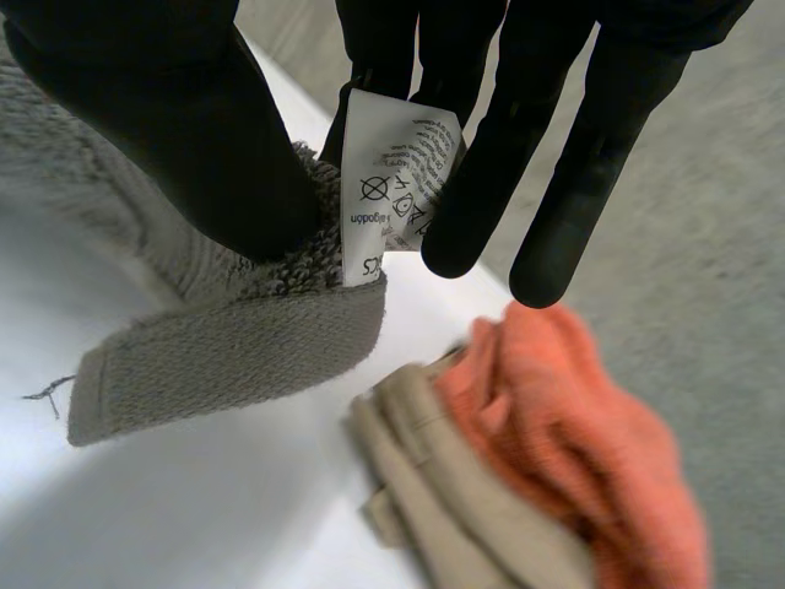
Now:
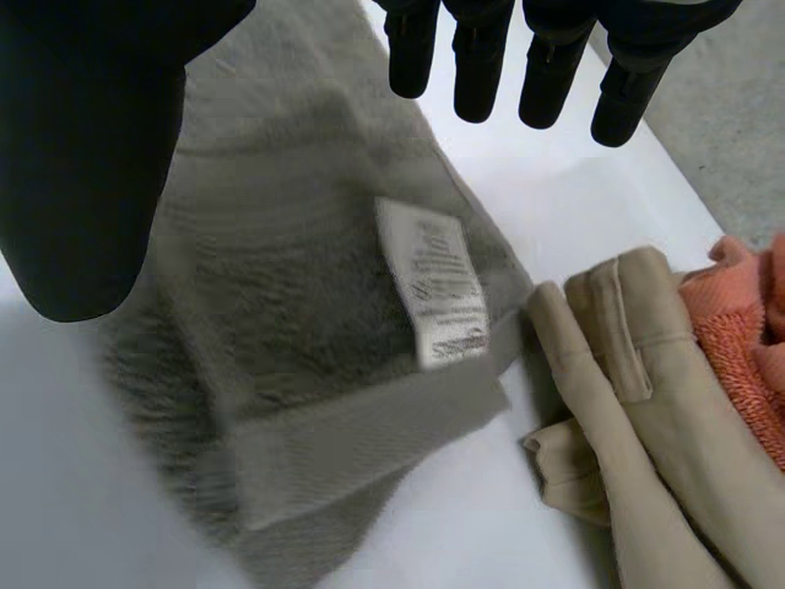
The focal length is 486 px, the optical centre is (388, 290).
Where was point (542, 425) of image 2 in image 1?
[373, 494]
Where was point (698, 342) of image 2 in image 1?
[449, 416]
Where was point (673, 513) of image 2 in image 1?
[452, 527]
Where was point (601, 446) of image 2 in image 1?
[405, 498]
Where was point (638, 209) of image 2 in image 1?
[430, 296]
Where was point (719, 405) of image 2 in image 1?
[462, 454]
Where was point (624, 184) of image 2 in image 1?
[417, 280]
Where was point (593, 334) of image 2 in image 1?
[389, 426]
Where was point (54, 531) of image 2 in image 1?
out of view
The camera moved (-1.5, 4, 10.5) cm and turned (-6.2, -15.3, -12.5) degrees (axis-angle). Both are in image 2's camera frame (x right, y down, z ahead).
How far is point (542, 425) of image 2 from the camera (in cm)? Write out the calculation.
Match in image 1: (373, 494)
Lens distortion: small
With the camera's turn undone = (373, 494) rotated by (6.2, 15.3, 12.5) degrees = (464, 444)
Parallax in x = 464 − 542 = -78 px
Pixels from centre = 464 − 388 = 76 px
Depth = (focal length × move right − pixels from centre × move ahead) / parallax = (486 × (-1.5) − 76 × 10.5) / (-78) = (-729 − 798) / (-78) = -1527 / (-78) = 19.6 cm
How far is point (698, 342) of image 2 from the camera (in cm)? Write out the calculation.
Match in image 1: (449, 416)
Lens distortion: small
With the camera's turn undone = (449, 416) rotated by (6.2, 15.3, 12.5) degrees = (559, 393)
Parallax in x = 559 − 698 = -139 px
Pixels from centre = 559 − 388 = 171 px
Depth = (focal length × move right − pixels from centre × move ahead) / parallax = (486 × (-1.5) − 171 × 10.5) / (-139) = (-729 − 1795.5) / (-139) = -2524.5 / (-139) = 18.2 cm
